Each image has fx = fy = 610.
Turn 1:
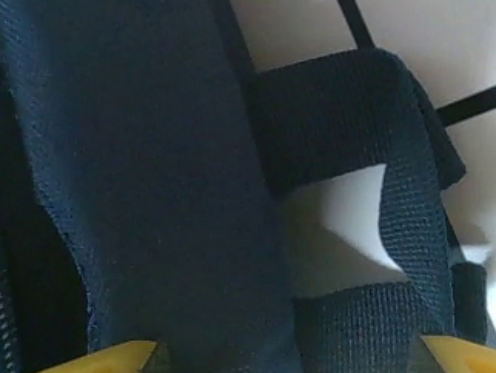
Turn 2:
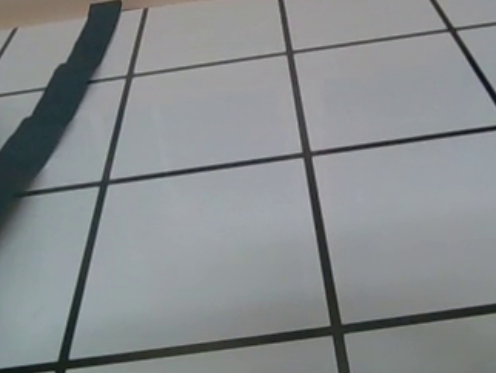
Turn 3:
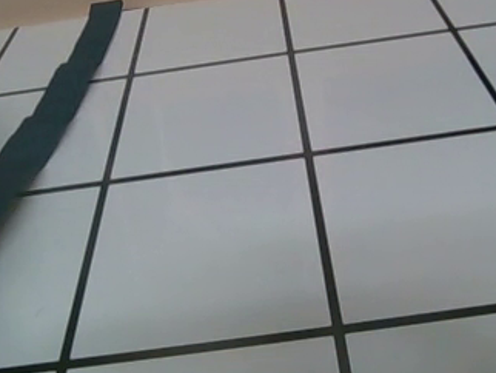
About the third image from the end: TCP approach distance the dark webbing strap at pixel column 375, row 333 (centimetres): 3.0
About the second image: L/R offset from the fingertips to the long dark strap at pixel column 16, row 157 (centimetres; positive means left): +13.7
